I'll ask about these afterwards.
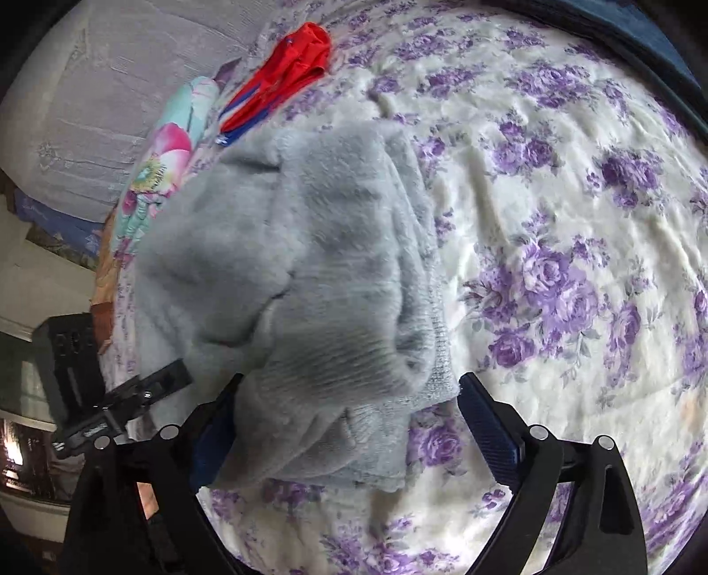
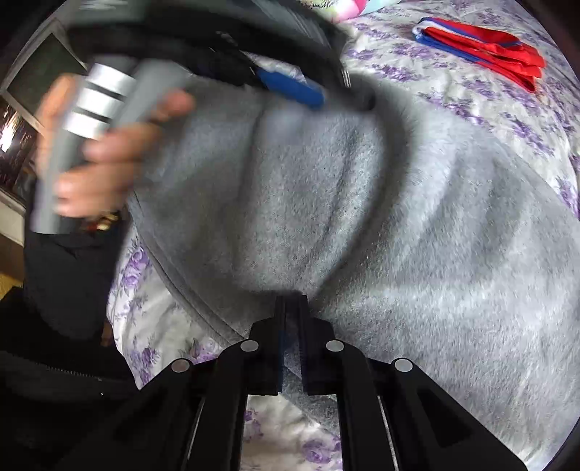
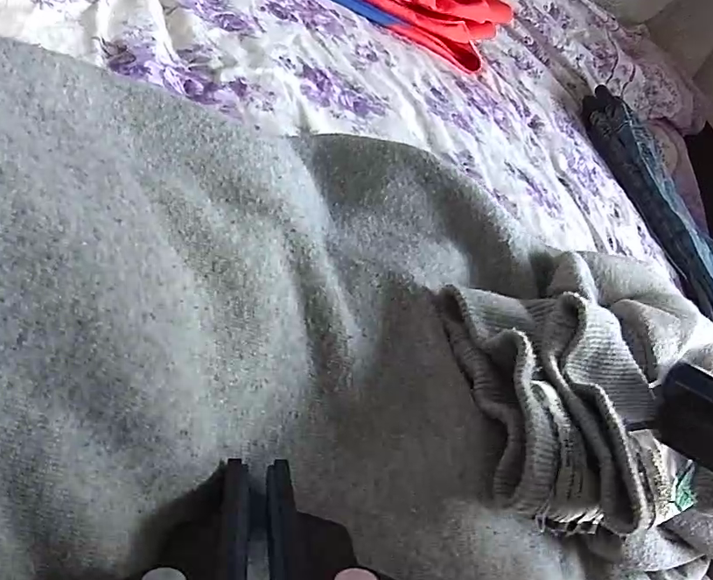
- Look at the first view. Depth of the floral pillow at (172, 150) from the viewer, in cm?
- 40.8 cm
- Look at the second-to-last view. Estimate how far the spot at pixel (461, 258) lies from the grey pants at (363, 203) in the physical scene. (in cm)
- 5.6 cm
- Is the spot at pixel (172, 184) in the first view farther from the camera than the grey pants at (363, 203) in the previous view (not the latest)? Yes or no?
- yes
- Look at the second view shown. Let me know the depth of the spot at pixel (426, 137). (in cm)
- 9.1 cm
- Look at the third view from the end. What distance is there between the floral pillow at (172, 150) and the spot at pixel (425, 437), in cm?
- 63.4 cm
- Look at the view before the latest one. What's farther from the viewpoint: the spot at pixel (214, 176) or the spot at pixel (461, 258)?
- the spot at pixel (214, 176)
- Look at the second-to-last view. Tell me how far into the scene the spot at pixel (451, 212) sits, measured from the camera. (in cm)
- 8.9 cm
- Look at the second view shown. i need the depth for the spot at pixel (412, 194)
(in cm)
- 9.2 cm
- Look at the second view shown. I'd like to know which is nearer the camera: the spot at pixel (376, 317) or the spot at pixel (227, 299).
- the spot at pixel (376, 317)
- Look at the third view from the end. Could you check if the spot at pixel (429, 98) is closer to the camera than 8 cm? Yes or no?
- no
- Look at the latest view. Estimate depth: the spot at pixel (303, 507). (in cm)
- 11.5 cm
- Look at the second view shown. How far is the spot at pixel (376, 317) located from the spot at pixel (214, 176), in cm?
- 14.1 cm
